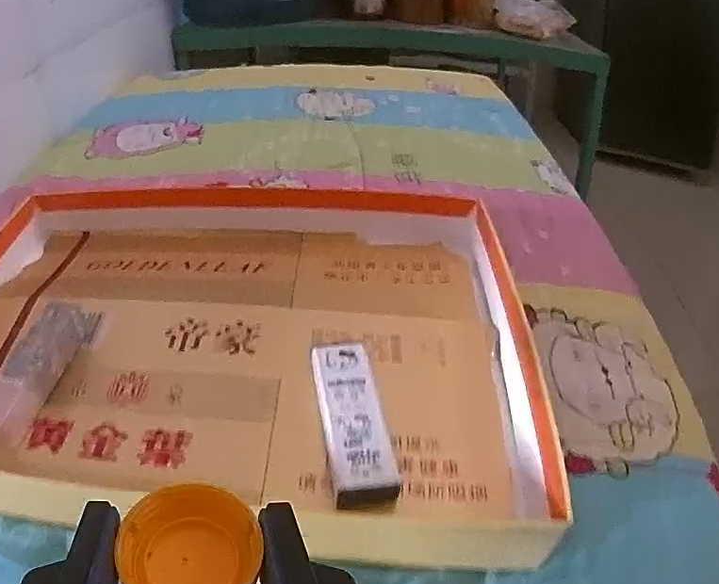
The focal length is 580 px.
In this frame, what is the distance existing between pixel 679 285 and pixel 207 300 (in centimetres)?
141.7

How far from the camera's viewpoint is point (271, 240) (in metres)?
0.362

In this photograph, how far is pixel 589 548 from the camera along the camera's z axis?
20.7 cm

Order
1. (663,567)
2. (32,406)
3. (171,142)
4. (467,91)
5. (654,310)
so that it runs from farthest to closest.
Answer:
(654,310) > (467,91) > (171,142) > (32,406) > (663,567)

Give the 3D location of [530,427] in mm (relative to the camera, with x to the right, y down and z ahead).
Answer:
(74, 53, 234)

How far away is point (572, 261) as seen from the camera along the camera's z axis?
1.239 feet

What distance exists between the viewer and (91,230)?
0.365 metres

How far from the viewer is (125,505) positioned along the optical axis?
0.170 m

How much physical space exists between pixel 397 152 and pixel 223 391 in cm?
31.3

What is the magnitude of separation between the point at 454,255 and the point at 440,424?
0.134 metres

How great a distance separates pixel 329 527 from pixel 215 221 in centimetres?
23.8

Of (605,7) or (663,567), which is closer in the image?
(663,567)

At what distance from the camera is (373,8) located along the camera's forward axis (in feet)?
3.280

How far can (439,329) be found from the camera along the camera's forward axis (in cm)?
29.8

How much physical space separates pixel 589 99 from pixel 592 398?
0.926 metres

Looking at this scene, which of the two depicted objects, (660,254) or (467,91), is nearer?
(467,91)

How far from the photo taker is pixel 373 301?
0.314 m

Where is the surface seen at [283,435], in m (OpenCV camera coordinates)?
(-0.031, 0.060, 0.238)

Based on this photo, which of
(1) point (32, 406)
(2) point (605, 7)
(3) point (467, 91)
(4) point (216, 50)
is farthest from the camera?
(2) point (605, 7)

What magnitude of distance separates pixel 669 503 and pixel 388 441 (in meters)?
0.138

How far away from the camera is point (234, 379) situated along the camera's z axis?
0.260m

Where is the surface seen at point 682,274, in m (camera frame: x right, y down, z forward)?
(0.893, -0.075, 1.409)

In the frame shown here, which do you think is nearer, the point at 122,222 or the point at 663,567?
the point at 663,567
